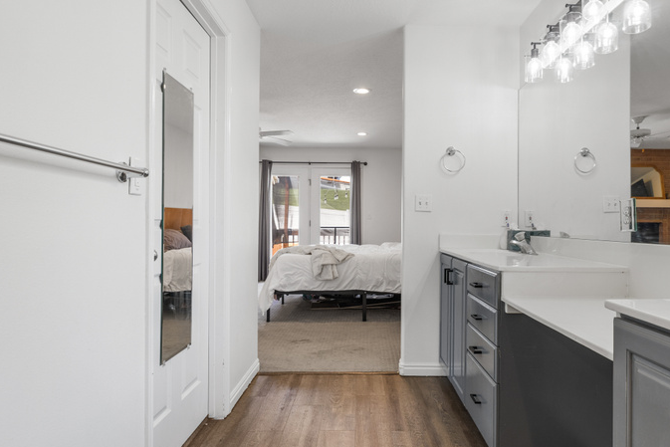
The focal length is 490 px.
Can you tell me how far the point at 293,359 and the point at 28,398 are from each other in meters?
2.72

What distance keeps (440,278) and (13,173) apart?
104 inches

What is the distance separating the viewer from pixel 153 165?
69.9 inches

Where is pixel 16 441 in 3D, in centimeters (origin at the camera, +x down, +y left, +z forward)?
(45, 65, 108)

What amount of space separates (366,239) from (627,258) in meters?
6.93

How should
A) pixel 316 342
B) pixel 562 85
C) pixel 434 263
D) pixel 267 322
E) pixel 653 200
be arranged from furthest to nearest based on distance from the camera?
pixel 267 322, pixel 316 342, pixel 434 263, pixel 562 85, pixel 653 200

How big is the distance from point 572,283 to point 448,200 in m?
1.37

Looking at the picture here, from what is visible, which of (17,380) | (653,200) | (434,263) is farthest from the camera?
(434,263)

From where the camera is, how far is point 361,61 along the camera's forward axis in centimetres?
412

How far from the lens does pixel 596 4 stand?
81.4 inches

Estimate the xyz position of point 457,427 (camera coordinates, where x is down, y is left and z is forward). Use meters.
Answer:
(1.03, -0.62, 2.45)

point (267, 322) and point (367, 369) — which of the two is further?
point (267, 322)

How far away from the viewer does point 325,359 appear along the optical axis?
3.72m

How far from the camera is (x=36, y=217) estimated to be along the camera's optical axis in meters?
1.14

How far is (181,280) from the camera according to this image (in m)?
2.22

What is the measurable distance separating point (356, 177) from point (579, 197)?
6438 mm

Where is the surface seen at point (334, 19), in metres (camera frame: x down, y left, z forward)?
(-1.36, 0.00, 3.26)

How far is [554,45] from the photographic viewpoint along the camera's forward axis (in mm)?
2541

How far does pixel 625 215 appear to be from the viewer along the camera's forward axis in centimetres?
197

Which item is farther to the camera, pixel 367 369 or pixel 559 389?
pixel 367 369

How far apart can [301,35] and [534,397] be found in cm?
285

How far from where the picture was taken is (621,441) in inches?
38.5

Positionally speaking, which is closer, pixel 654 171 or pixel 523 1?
pixel 654 171
